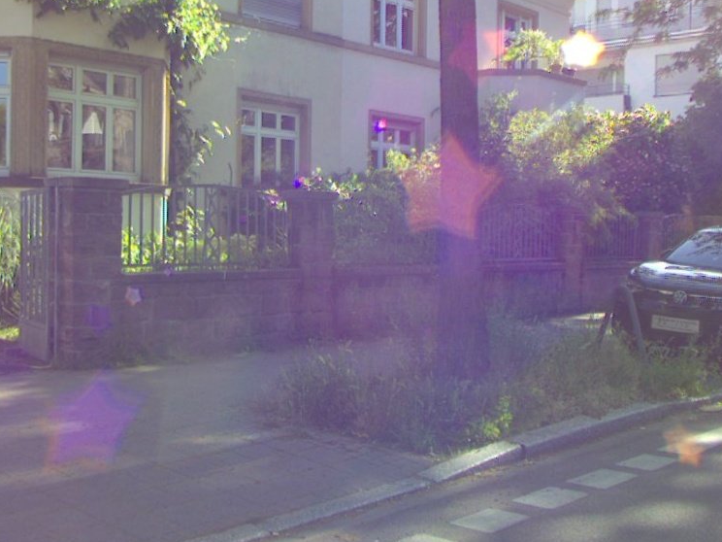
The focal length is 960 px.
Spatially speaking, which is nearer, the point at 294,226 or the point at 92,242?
the point at 92,242

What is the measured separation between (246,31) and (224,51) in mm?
728

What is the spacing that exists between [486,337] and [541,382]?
558 mm

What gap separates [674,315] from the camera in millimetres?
11671

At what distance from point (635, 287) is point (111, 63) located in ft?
26.2

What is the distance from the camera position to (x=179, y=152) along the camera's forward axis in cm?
1646

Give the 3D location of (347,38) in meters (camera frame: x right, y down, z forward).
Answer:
(-0.31, -4.62, 19.96)

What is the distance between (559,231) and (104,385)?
10.6 metres

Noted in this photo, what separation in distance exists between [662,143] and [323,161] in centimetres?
1023

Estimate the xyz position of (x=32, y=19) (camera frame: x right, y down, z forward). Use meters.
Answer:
(-4.51, -3.33, 12.67)

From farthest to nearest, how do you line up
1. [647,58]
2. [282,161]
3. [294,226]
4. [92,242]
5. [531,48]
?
[647,58], [531,48], [282,161], [294,226], [92,242]

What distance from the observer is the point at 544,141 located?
2199 centimetres

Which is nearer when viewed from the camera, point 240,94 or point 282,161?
point 240,94

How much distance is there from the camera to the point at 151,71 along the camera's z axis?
14.4 m

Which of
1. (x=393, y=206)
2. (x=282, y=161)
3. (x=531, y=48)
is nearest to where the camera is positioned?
(x=393, y=206)

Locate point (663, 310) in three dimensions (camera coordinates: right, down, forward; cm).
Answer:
(290, 35, 1009)

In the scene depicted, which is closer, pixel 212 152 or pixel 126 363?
pixel 126 363

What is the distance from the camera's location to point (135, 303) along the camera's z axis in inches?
374

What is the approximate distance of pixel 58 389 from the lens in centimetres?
773

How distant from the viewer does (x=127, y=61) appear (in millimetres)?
14162

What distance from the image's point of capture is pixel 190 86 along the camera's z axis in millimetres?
16600

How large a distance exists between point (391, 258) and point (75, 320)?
18.1 feet

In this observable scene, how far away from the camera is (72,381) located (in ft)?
26.5
